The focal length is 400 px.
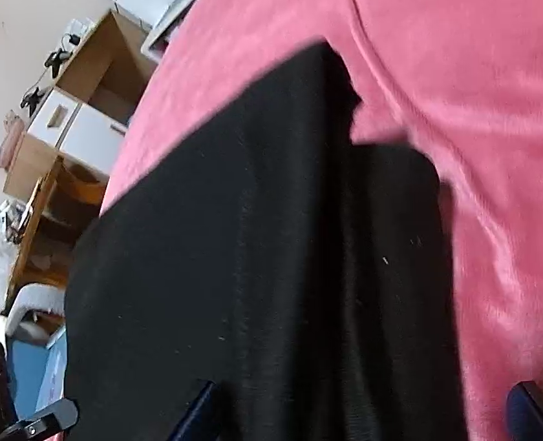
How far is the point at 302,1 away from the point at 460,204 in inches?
11.21

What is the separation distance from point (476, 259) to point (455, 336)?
0.026m

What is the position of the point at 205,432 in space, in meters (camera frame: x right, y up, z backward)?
(-0.022, -0.061, -0.104)

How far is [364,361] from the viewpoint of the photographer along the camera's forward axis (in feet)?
0.344

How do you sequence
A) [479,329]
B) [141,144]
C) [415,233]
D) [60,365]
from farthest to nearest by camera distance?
1. [60,365]
2. [141,144]
3. [415,233]
4. [479,329]

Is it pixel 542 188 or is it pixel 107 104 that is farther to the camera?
pixel 107 104

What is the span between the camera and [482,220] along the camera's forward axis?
117mm

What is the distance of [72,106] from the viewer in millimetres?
1544

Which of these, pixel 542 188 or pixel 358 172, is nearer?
pixel 542 188

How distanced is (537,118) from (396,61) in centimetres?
8.9

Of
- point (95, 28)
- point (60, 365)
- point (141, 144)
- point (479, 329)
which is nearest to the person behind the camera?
point (479, 329)

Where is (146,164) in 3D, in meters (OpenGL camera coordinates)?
(-0.146, 0.066, -0.442)

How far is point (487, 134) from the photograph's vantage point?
12.9 cm

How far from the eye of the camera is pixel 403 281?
0.116m

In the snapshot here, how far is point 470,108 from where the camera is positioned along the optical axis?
0.459 feet

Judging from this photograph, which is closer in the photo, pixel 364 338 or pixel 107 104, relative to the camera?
pixel 364 338

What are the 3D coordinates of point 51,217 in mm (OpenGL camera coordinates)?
(-1012, 43, -1607)

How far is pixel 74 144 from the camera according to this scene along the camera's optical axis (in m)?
1.495

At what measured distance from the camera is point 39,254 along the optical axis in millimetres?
1460

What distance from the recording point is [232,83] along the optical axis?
340 mm

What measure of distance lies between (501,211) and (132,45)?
2.341 metres

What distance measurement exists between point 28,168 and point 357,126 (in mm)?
1725

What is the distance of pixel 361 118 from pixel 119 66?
2.332 meters
